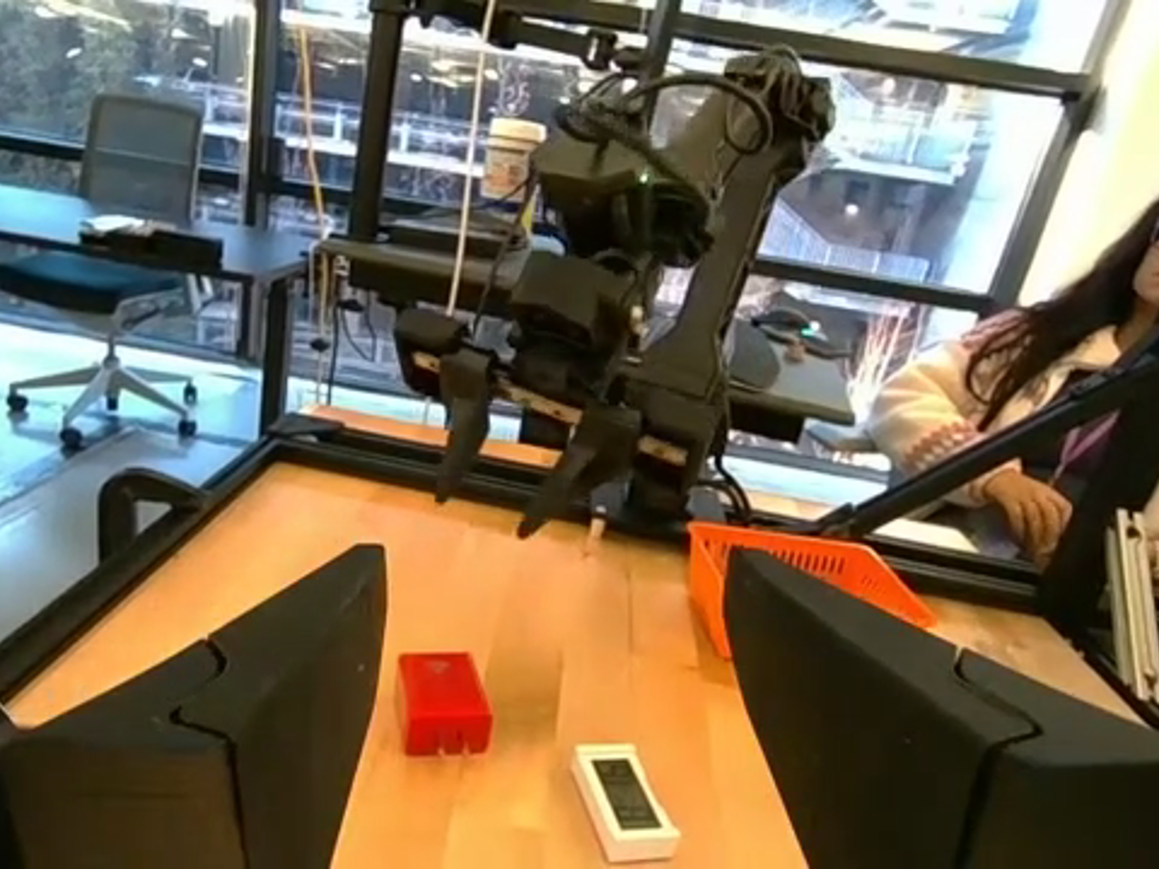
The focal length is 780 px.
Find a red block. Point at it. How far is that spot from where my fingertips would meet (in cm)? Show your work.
Where the fingertips would meet: pixel (553, 579), depth: about 11.0 cm
Red block: pixel (443, 701), depth: about 43.3 cm
Forward = object depth - fingertip depth = 43.3 - 11.0 = 32.3 cm
Right of the fingertips: about -3.1 cm
Down from the fingertips: about 12.4 cm
Total distance = sqrt(forward^2 + right^2 + down^2) = sqrt(32.3^2 + (-3.1)^2 + 12.4^2) = 34.7 cm
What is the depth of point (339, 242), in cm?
123.4
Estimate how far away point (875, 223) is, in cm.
337.4
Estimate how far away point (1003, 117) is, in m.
3.188
